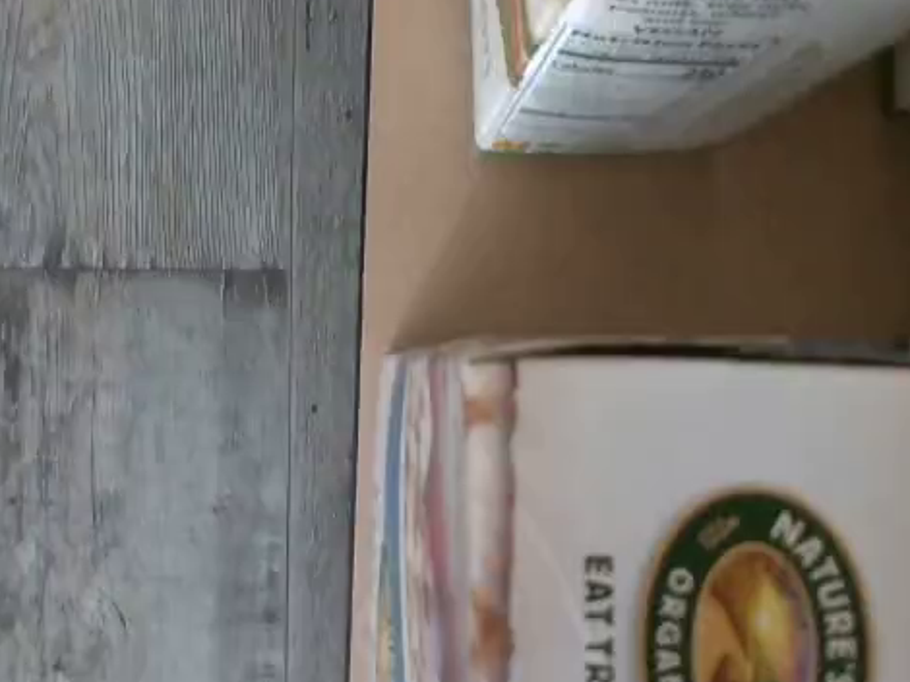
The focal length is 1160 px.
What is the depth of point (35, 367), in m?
0.394
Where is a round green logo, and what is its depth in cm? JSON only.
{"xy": [758, 644], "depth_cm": 10.9}
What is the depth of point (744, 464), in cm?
11.0
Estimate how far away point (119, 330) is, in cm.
39.4
